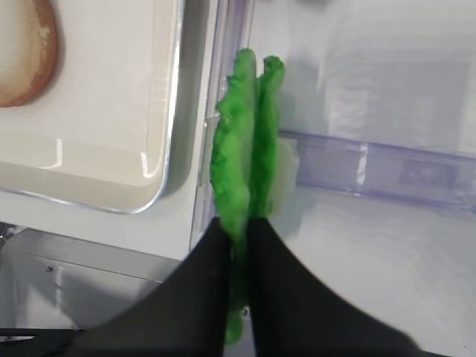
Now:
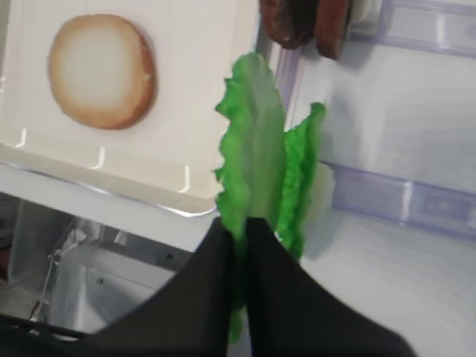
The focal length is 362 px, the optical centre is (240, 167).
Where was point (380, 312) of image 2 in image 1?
[356, 296]
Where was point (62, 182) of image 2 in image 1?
out of view
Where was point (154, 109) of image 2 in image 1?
[63, 76]
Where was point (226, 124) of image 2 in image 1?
[160, 90]
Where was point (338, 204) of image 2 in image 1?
[303, 181]
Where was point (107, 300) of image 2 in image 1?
[60, 288]
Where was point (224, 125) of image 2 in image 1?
[158, 91]
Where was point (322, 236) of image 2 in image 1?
[287, 217]
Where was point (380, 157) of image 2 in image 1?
[351, 120]
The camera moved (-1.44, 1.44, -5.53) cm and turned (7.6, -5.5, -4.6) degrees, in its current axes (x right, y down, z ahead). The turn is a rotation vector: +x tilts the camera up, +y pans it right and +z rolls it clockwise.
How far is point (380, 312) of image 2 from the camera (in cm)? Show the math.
In image 1: (356, 296)
Lens distortion: small
Corrected for the turn = (356, 296) rotated by (-7.6, 5.5, 4.6) degrees = (390, 371)
Shift in y = 371 − 312 = 59 px
Pixels from centre = 371 − 167 = 204 px
Depth = (focal length × move down − pixels from centre × move ahead) ÷ shift = (362 × 1.44 − 204 × (-5.53)) ÷ 59 = (521.28 − (-1128.12)) ÷ 59 = 1649.4 ÷ 59 = 28.0 cm
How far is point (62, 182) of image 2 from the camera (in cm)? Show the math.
In image 1: out of view, so can't triangulate
Depth by eye ≈ 34.1 cm
